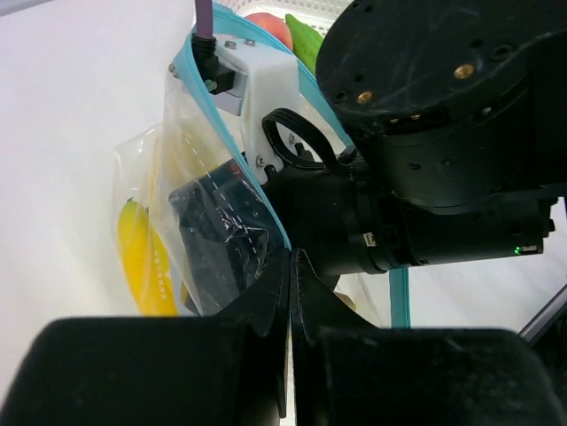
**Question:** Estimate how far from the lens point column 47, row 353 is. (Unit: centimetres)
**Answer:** Somewhere near 3.2 centimetres.

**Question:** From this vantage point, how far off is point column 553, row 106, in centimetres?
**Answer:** Estimated at 8.1 centimetres.

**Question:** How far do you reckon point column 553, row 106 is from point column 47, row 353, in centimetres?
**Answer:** Estimated: 10.5 centimetres.

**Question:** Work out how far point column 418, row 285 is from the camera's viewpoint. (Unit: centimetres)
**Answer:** The depth is 39.4 centimetres.

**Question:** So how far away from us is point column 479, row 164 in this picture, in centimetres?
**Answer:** I'd estimate 9.2 centimetres.

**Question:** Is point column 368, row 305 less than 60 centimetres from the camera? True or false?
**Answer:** true

